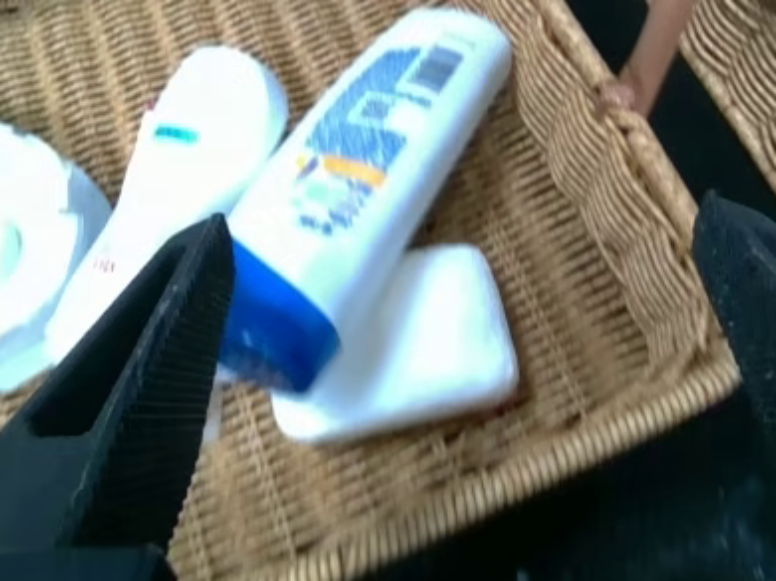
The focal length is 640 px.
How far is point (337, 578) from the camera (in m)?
0.17
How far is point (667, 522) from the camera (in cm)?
23.2
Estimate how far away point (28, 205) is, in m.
0.24
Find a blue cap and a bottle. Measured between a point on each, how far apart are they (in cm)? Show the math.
Blue cap: pixel (279, 343), depth ≈ 19.4 cm
Bottle: pixel (333, 207), depth ≈ 21.3 cm
Gap across the image ≈ 4.4 cm
Depth gap = 21.3 - 19.4 = 1.9 cm
Total distance = sqrt(gap across the image^2 + depth gap^2) = sqrt(4.4^2 + 1.9^2) = 4.8 cm
